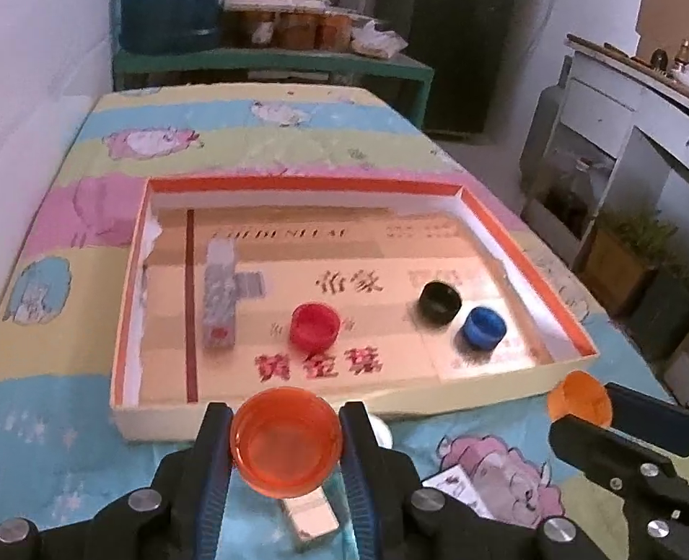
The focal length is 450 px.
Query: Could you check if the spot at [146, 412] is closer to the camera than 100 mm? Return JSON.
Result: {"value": false}
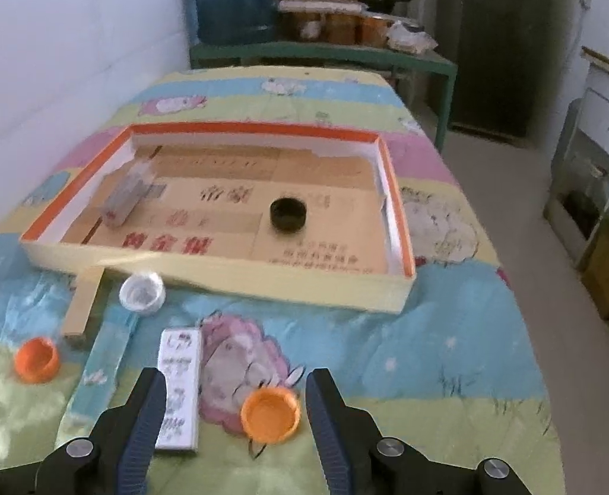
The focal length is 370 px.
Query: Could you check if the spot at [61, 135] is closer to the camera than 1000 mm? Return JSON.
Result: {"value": true}
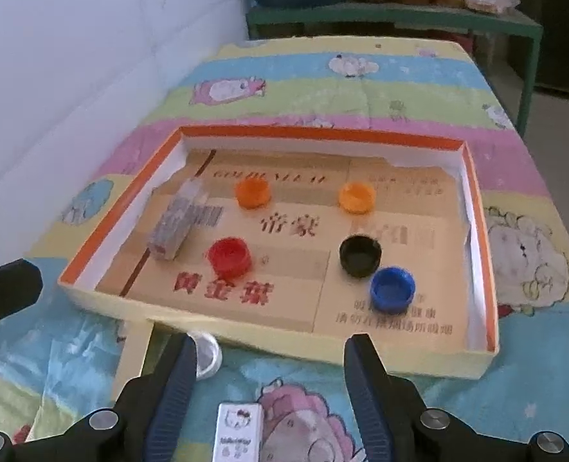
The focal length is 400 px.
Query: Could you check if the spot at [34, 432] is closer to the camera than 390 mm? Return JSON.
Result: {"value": true}
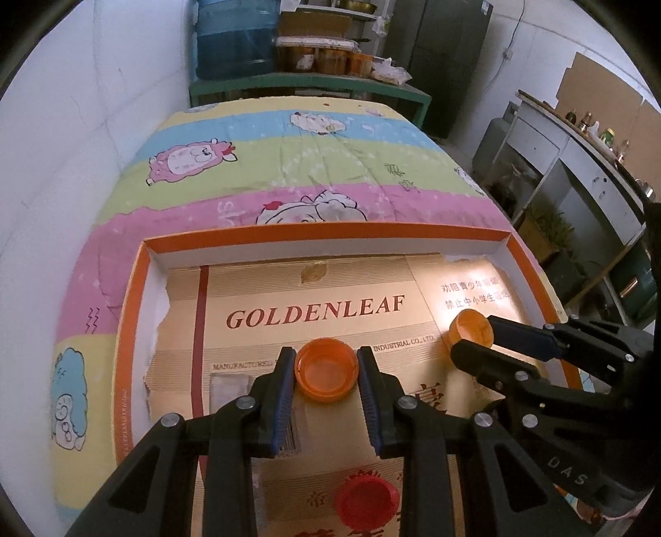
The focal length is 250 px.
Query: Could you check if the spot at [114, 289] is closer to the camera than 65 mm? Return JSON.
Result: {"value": false}
